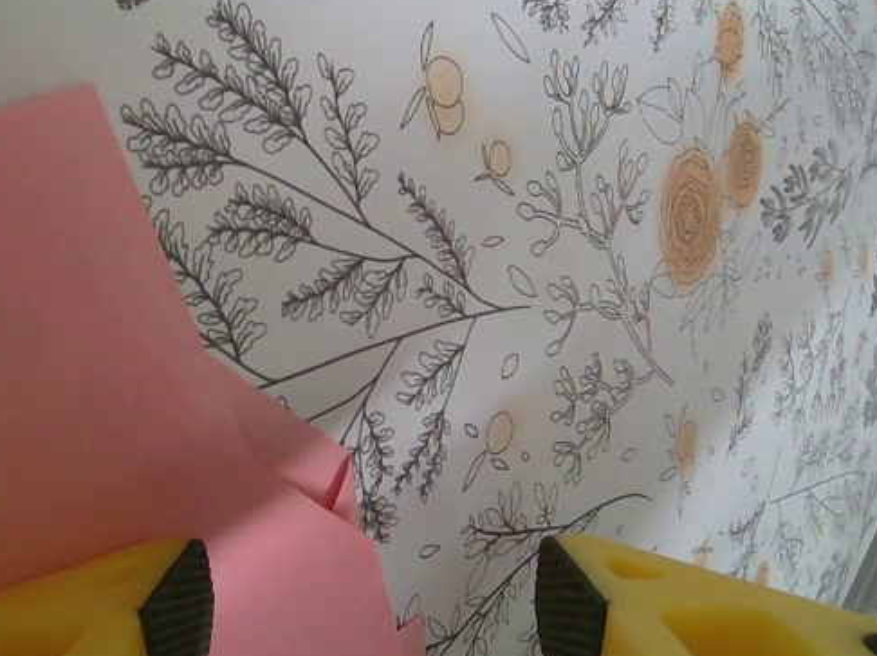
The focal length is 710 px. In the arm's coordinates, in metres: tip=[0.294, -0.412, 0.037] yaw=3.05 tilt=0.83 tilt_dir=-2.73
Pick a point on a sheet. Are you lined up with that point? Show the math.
Sheet: pixel (531, 177)
Going straight down, the gripper lands at: (286, 526)
Offset right in the image ≈ 0.062 m
Offset up in the image ≈ 0.056 m
Image right, in the arm's axes = (cos(yaw), sin(yaw)) = (cos(3.05), sin(3.05)) = (-0.996, 0.091)
Image up, in the arm's axes = (-sin(yaw), cos(yaw)) = (-0.091, -0.996)
Move = offset right × image right + offset up × image up = 0.062 × (-0.996, 0.091) + 0.056 × (-0.091, -0.996) = (-0.067, -0.050) m
New position = tip + move = (0.294, -0.412) + (-0.067, -0.050) = (0.227, -0.462) m
Distance to move = √((-0.067)² + (-0.050)²) = 0.084 m
Lined up (within 0.02 m)? 0.084 ≥ 0.02, so no
